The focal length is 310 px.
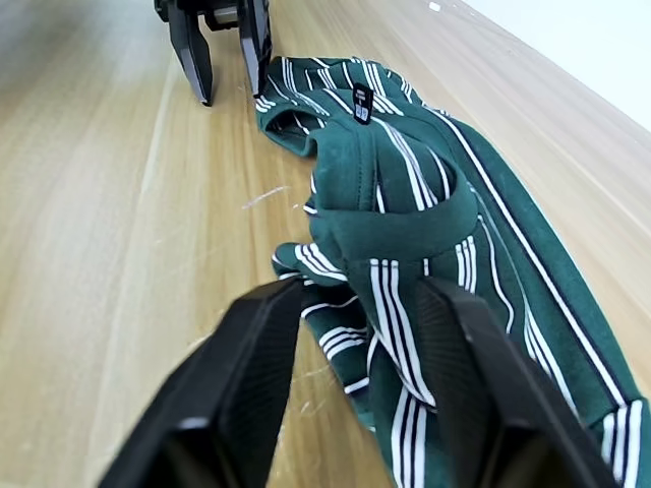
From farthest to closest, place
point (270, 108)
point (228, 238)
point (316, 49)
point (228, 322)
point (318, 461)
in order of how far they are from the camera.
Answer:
point (316, 49)
point (270, 108)
point (228, 238)
point (318, 461)
point (228, 322)

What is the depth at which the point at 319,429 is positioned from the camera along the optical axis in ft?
0.392

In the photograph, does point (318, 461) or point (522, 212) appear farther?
point (522, 212)

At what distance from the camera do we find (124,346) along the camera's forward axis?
0.129m

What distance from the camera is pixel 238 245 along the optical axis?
16.9cm

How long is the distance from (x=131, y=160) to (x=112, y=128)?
3.7 cm

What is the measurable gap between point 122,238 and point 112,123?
10.6cm

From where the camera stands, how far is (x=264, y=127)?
0.227 m

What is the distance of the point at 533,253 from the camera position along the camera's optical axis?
0.618ft

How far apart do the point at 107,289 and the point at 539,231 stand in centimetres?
24.6

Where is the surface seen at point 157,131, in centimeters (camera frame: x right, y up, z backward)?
(-12.0, 9.0, -21.3)

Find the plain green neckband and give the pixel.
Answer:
(397, 218)

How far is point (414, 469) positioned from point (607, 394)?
10.5 cm

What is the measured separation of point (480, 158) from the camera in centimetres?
23.6

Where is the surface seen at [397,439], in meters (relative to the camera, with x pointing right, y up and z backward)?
(0.024, -0.066, -0.115)

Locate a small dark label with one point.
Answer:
(363,105)

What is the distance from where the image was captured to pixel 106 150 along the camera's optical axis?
0.194 metres

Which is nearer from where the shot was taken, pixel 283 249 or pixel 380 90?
pixel 283 249

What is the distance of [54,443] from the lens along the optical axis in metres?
0.105
